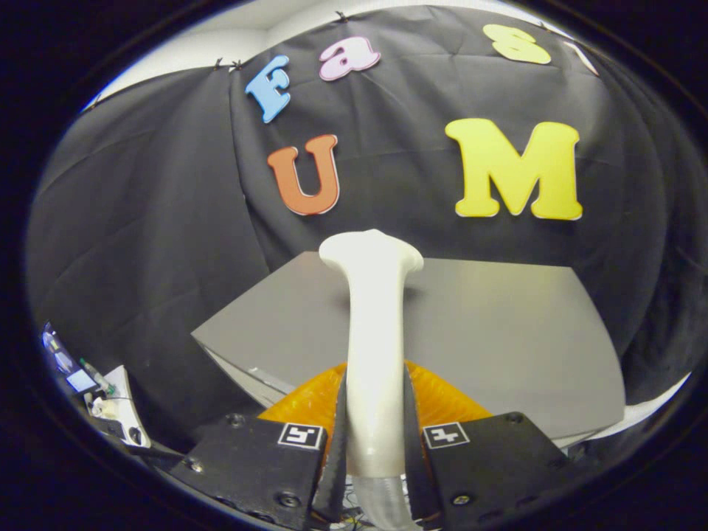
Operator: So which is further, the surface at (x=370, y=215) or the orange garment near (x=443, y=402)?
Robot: The surface at (x=370, y=215)
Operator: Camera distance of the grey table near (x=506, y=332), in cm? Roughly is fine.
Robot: Roughly 20 centimetres
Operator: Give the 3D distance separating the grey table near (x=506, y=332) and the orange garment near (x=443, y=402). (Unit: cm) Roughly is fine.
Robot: Roughly 16 centimetres
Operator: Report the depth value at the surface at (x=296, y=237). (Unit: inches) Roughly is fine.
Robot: Roughly 33 inches
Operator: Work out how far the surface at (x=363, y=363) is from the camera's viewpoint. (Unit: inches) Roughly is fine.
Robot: Roughly 5 inches
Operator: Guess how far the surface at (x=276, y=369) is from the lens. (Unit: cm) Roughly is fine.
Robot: Roughly 20 centimetres
